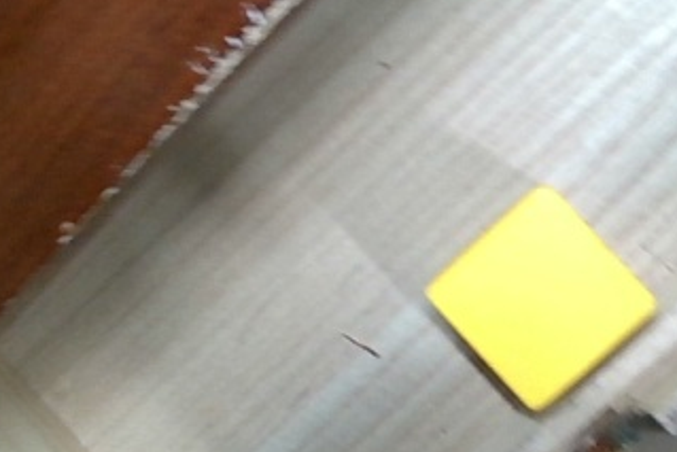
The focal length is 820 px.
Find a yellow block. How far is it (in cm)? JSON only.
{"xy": [537, 296], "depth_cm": 24.3}
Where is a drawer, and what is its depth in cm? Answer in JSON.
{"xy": [633, 1], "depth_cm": 28.3}
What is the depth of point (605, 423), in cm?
24.5
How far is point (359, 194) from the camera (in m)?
0.30
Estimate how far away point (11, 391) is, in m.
0.30
